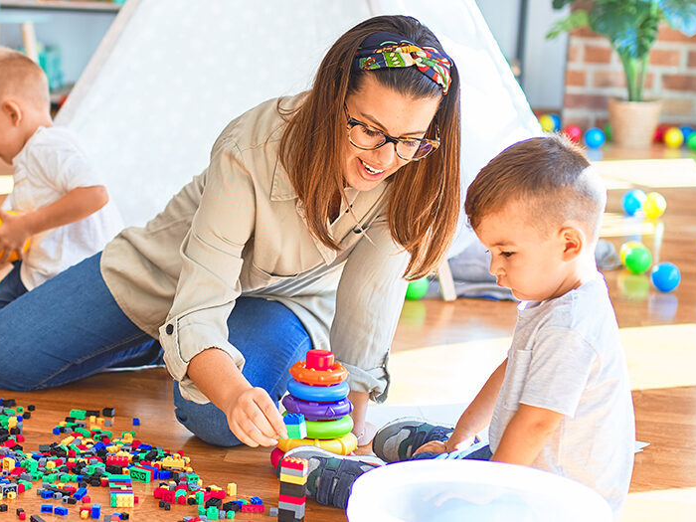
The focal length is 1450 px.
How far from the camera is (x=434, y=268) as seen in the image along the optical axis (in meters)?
1.86

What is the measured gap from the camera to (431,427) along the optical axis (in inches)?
73.4

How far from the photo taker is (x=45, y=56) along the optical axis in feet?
18.7

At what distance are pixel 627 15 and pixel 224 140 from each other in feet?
11.3

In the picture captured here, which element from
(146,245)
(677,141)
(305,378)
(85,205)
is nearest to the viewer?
(305,378)

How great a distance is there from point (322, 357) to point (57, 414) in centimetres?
54

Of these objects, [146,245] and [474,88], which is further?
[474,88]

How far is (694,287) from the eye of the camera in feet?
10.1

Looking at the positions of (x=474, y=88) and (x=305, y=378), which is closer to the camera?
(x=305, y=378)

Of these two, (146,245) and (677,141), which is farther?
(677,141)

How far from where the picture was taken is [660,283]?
3.02 metres

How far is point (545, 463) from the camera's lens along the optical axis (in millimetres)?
1573

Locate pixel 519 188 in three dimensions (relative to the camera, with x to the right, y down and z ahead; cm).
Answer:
(17, -7, 151)

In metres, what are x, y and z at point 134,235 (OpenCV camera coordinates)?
(-0.31, -0.04, 2.10)

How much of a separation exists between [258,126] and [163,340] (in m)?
0.29

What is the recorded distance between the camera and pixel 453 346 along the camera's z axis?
8.38 ft

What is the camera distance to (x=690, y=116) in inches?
223

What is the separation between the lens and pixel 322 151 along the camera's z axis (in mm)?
1671

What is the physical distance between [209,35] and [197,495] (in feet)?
4.56

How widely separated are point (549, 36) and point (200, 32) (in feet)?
8.03

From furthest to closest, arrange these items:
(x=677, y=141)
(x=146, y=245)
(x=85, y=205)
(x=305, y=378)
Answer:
1. (x=677, y=141)
2. (x=85, y=205)
3. (x=146, y=245)
4. (x=305, y=378)

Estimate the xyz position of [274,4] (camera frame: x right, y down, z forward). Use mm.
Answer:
(-144, -504, 2844)

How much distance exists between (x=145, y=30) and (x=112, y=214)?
47cm
